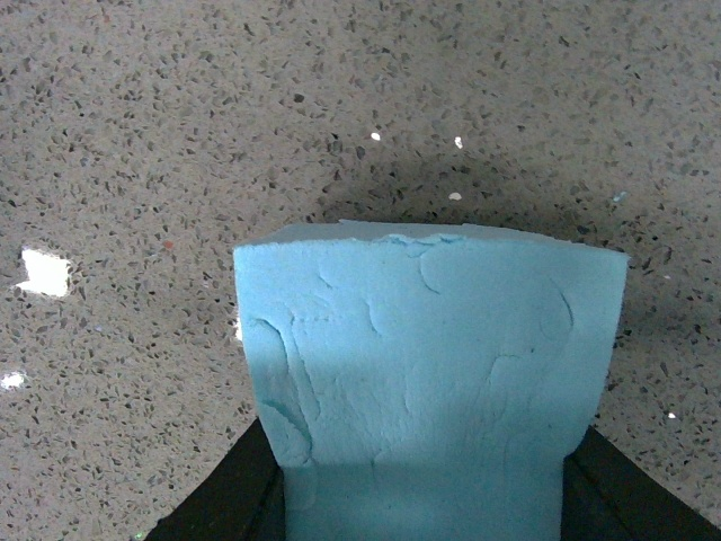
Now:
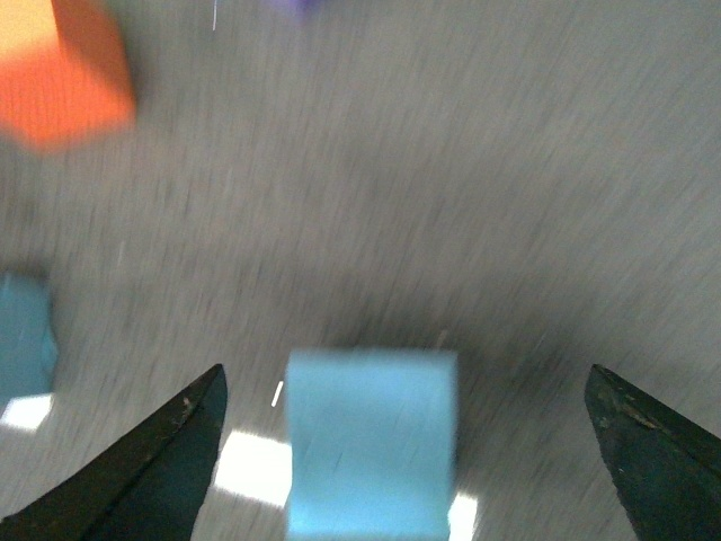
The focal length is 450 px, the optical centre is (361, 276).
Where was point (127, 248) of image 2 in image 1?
out of view
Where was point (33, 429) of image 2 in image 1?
out of view
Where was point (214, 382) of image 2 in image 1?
on the gripper
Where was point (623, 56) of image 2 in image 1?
out of view
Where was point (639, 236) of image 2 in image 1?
out of view
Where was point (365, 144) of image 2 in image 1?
out of view
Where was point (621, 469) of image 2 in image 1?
on the gripper
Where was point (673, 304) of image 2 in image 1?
out of view
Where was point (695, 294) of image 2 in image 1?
out of view
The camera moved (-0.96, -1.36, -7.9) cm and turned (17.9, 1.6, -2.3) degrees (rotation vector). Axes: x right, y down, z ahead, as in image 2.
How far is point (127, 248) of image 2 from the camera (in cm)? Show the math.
In image 1: out of view, so can't triangulate
Depth by eye ~ 23.0 cm
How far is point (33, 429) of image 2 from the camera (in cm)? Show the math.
In image 1: out of view, so can't triangulate
Depth by eye ~ 21.5 cm
